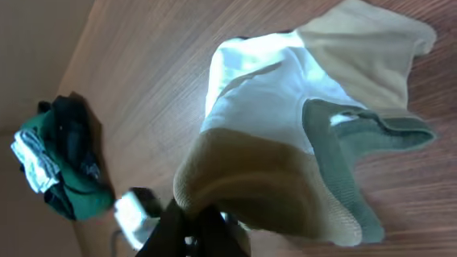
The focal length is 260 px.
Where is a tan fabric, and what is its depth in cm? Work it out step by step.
Position in the image: (364, 40)
Edges: (346, 91), (376, 7)
Size in pixels = sqrt((376 - 346)**2 + (91 - 7)**2) = 89 px
Real size ~ 7.0 cm
Distance = focal length * real size / size in pixels = 260 * 7.0 / 89 = 20.4 cm
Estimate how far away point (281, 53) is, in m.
0.23
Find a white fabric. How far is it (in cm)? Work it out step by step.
Position in the image: (40, 167)
Edges: (15, 134), (50, 185)
Size in pixels = sqrt((50 - 15)**2 + (185 - 134)**2) = 62 px
Real size ~ 14.0 cm
Distance = focal length * real size / size in pixels = 260 * 14.0 / 62 = 58.7 cm
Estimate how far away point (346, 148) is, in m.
0.22
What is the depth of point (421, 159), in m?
0.20
